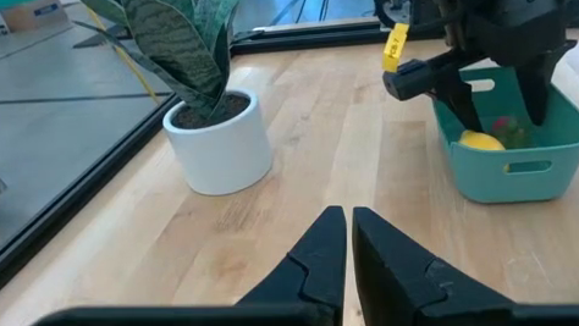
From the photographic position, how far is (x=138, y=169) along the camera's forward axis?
0.469 meters

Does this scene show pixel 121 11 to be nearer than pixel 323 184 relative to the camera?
Yes

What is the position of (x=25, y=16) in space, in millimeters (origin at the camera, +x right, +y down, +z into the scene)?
(-3384, -1884, 5233)

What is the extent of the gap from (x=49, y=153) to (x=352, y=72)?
2448 mm

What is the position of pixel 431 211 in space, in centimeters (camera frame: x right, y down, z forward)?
(11.7, 4.0, 31.8)

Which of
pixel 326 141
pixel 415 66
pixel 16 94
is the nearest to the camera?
pixel 415 66

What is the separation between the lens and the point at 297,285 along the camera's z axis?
6.5 cm

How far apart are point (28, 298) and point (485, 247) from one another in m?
0.357

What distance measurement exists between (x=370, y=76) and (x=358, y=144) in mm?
185

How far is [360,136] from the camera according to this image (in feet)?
1.442

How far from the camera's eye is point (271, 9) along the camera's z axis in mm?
3694

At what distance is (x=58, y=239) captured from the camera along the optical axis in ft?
1.267

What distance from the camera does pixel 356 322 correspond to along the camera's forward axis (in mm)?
251

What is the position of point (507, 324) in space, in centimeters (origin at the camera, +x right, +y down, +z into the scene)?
(2.1, 1.5, 3.6)

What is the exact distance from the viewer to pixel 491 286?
0.252 metres

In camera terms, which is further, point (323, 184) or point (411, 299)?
point (323, 184)

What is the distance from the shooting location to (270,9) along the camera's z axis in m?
3.704

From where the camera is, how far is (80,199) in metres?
0.424

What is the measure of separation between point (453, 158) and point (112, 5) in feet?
0.946

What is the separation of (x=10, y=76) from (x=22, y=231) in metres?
4.625

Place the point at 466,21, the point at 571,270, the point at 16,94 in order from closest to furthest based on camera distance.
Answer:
the point at 571,270, the point at 466,21, the point at 16,94

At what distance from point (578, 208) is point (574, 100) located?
189mm
